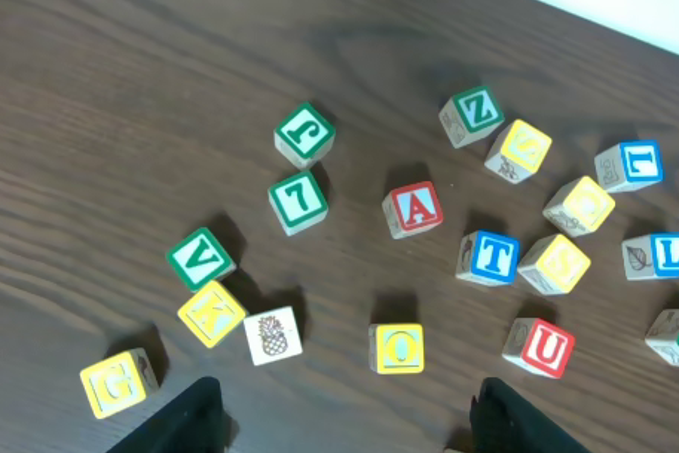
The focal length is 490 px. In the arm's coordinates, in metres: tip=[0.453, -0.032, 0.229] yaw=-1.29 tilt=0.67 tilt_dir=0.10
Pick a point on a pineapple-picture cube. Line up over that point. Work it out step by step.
Pineapple-picture cube: pixel (274, 339)
Spot straight below the gripper: (294, 355)
Offset right in the picture ≈ -0.013 m
Offset up in the picture ≈ 0.009 m
Picture right, in the arm's axes = (cos(yaw), sin(yaw)) = (cos(-1.29), sin(-1.29)) = (0.277, -0.961)
Picture up, in the arm's axes = (-sin(yaw), cos(yaw)) = (0.961, 0.277)
Move = offset right * picture right + offset up * picture up = -0.013 * (0.277, -0.961) + 0.009 * (0.961, 0.277) = (0.005, 0.015) m
New position = tip + move = (0.453, -0.032) + (0.005, 0.015) = (0.458, -0.017) m
Length of the move = sqrt(0.005^2 + 0.015^2) = 0.016 m
Lined up before the move (within 0.02 m)? 0.016 < 0.02, so yes
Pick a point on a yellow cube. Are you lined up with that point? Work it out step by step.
Yellow cube: pixel (211, 314)
Spot straight below the gripper: (294, 355)
Offset right in the picture ≈ -0.051 m
Offset up in the picture ≈ 0.023 m
Picture right, in the arm's axes = (cos(yaw), sin(yaw)) = (cos(-1.29), sin(-1.29)) = (0.277, -0.961)
Picture up, in the arm's axes = (-sin(yaw), cos(yaw)) = (0.961, 0.277)
Move = offset right * picture right + offset up * picture up = -0.051 * (0.277, -0.961) + 0.023 * (0.961, 0.277) = (0.008, 0.055) m
New position = tip + move = (0.453, -0.032) + (0.008, 0.055) = (0.461, 0.023) m
Length of the move = sqrt(0.008^2 + 0.055^2) = 0.056 m
Lined up (within 0.02 m)? 0.056 >= 0.02, so no
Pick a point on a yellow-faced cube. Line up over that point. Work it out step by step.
Yellow-faced cube: pixel (395, 339)
Spot straight below the gripper: (294, 355)
Offset right in the picture ≈ 0.062 m
Offset up in the picture ≈ 0.010 m
Picture right, in the arm's axes = (cos(yaw), sin(yaw)) = (cos(-1.29), sin(-1.29)) = (0.277, -0.961)
Picture up, in the arm's axes = (-sin(yaw), cos(yaw)) = (0.961, 0.277)
Move = offset right * picture right + offset up * picture up = 0.062 * (0.277, -0.961) + 0.010 * (0.961, 0.277) = (0.027, -0.057) m
New position = tip + move = (0.453, -0.032) + (0.027, -0.057) = (0.480, -0.089) m
Length of the move = sqrt(0.027^2 + (-0.057)^2) = 0.063 m
Lined up before the move (within 0.02 m)? 0.063 >= 0.02, so no
